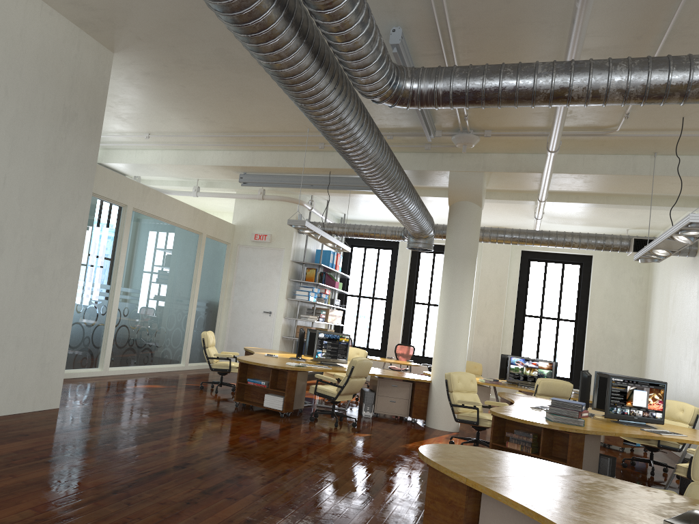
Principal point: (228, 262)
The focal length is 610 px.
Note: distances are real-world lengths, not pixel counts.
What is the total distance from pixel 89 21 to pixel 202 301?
7.96m

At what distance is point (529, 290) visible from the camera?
871 inches

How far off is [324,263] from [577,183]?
22.1ft

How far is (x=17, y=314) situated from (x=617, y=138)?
8028 mm

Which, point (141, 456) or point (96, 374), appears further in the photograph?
point (96, 374)

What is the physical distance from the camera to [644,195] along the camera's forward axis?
35.3 ft

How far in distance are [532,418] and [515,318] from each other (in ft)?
32.9

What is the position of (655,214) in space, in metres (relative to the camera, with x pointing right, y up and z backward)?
(8.47, 0.94, -12.01)

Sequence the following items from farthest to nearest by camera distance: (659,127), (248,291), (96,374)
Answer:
(248,291), (96,374), (659,127)

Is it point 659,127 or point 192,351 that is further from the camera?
point 192,351

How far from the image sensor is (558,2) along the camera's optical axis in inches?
205

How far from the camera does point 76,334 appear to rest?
9.95 m

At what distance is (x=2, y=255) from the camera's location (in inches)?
247

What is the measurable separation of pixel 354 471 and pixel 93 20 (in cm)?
561

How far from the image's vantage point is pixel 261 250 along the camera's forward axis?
14.5m

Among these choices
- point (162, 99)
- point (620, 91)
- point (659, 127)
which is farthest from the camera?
point (162, 99)

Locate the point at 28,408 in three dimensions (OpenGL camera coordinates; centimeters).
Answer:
(-225, -165, -682)

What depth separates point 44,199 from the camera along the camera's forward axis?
6.75 meters

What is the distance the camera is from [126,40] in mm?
7181

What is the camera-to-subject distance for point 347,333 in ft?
74.6

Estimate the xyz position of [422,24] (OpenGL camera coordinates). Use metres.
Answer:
(1.89, 2.31, -5.88)

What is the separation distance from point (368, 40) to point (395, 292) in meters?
13.2

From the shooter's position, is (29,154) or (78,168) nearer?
(29,154)
